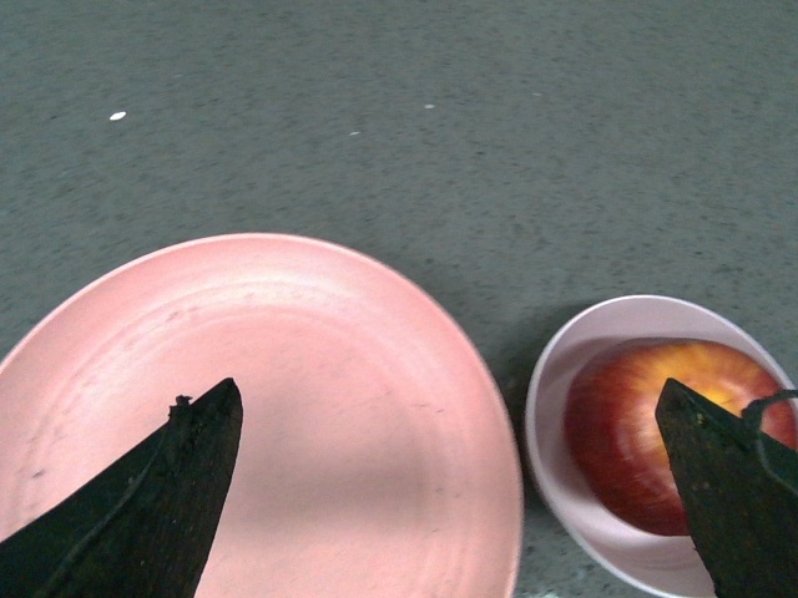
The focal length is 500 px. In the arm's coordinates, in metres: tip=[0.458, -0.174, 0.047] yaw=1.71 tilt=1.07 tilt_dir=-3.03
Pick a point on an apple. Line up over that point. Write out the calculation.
Apple: pixel (625, 430)
Going straight down, the gripper lands at: (401, 507)
Gap right in the image ~ 0.077 m
Gap up in the image ~ 0.018 m
Image right, in the arm's axes = (cos(yaw), sin(yaw)) = (cos(1.71), sin(1.71)) = (-0.139, 0.990)
Image up, in the arm's axes = (-sin(yaw), cos(yaw)) = (-0.990, -0.139)
Move = gap right * image right + gap up * image up = 0.077 * (-0.139, 0.990) + 0.018 * (-0.990, -0.139) = (-0.029, 0.074) m
New position = tip + move = (0.458, -0.174) + (-0.029, 0.074) = (0.429, -0.100) m
Length of the move = sqrt((-0.029)**2 + 0.074**2) = 0.079 m
Lined up to begin with (within 0.02 m)? 0.079 >= 0.02, so no
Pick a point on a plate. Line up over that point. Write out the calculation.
Plate: pixel (313, 399)
Going straight down, the gripper lands at: (401, 507)
Gap right in the image ~ -0.041 m
Gap up in the image ~ 0.045 m
Image right, in the arm's axes = (cos(yaw), sin(yaw)) = (cos(1.71), sin(1.71)) = (-0.139, 0.990)
Image up, in the arm's axes = (-sin(yaw), cos(yaw)) = (-0.990, -0.139)
Move = gap right * image right + gap up * image up = -0.041 * (-0.139, 0.990) + 0.045 * (-0.990, -0.139) = (-0.039, -0.047) m
New position = tip + move = (0.458, -0.174) + (-0.039, -0.047) = (0.419, -0.221) m
Length of the move = sqrt((-0.039)**2 + (-0.047)**2) = 0.061 m
Lined up to begin with (within 0.02 m)? 0.061 >= 0.02, so no
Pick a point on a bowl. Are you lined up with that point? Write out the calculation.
Bowl: pixel (555, 373)
Going straight down, the gripper lands at: (401, 507)
Gap right in the image ~ 0.067 m
Gap up in the image ~ 0.054 m
Image right, in the arm's axes = (cos(yaw), sin(yaw)) = (cos(1.71), sin(1.71)) = (-0.139, 0.990)
Image up, in the arm's axes = (-sin(yaw), cos(yaw)) = (-0.990, -0.139)
Move = gap right * image right + gap up * image up = 0.067 * (-0.139, 0.990) + 0.054 * (-0.990, -0.139) = (-0.063, 0.059) m
New position = tip + move = (0.458, -0.174) + (-0.063, 0.059) = (0.395, -0.115) m
Length of the move = sqrt((-0.063)**2 + 0.059**2) = 0.086 m
Lined up (within 0.02 m)? 0.086 >= 0.02, so no
